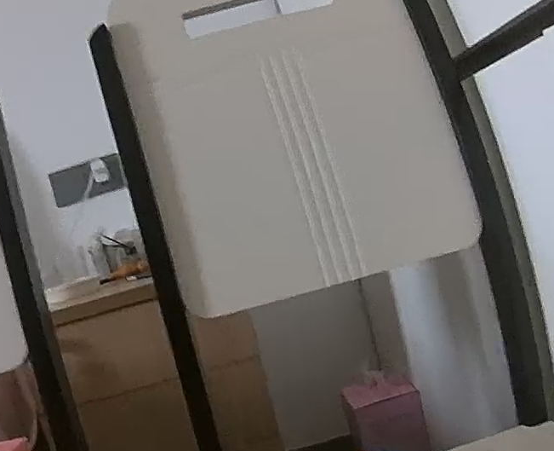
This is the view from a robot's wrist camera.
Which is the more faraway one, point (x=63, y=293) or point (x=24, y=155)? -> point (x=24, y=155)
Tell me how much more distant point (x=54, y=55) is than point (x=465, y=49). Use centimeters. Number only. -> 83
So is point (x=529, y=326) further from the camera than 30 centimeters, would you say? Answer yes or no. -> Yes
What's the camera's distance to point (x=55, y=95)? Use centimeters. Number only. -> 143
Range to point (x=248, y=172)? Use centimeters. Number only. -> 59
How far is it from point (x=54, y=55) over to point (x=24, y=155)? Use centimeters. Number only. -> 26
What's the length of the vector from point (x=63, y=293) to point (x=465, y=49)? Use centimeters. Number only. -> 88
